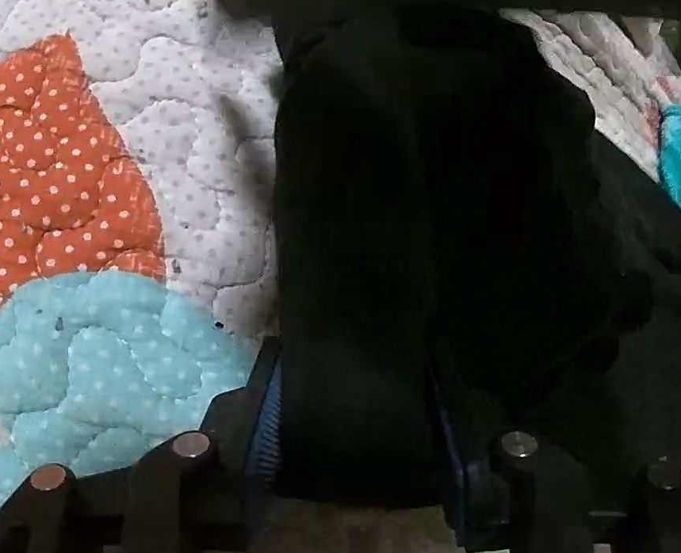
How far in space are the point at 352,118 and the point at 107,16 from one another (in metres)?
0.083

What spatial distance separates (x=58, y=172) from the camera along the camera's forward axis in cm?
10.6

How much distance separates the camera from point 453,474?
8.0 centimetres

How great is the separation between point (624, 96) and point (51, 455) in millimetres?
431

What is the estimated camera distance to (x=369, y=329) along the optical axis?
0.113 m

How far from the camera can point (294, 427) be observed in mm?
106

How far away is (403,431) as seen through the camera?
0.357ft

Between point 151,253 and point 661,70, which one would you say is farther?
point 661,70

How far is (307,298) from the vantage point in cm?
11.5

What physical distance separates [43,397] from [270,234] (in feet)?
0.248

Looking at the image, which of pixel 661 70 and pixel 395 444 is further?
pixel 661 70

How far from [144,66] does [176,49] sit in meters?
0.012

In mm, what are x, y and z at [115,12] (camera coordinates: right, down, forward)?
(-70, -79, 122)

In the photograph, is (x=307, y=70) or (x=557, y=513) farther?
(x=307, y=70)

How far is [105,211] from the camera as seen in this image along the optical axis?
11.2 centimetres

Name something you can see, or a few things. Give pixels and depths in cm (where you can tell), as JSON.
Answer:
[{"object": "black pants", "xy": [430, 229]}, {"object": "patchwork quilt", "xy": [27, 181], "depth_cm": 10.2}]

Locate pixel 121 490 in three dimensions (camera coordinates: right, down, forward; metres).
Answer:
(-0.038, 0.038, 0.074)

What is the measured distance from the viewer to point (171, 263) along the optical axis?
11.9 centimetres
